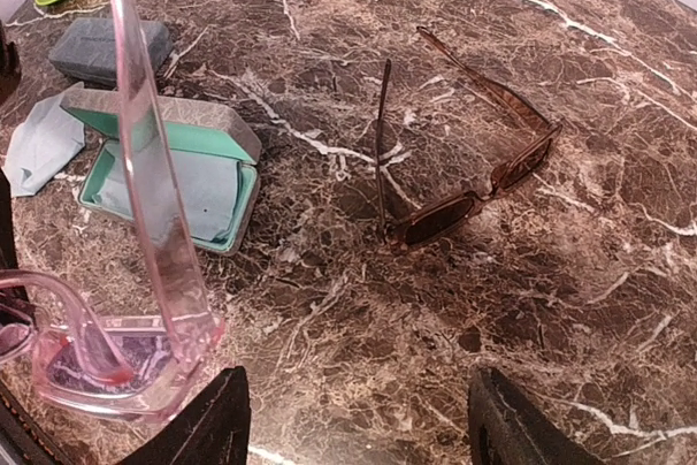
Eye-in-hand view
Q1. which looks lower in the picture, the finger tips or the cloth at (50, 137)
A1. The finger tips

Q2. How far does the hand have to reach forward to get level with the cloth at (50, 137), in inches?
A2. 10.1 in

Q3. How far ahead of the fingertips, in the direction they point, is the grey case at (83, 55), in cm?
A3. 29.1 cm

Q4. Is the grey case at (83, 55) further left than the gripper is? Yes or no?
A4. Yes

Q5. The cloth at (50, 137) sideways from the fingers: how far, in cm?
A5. Left: 32.7 cm

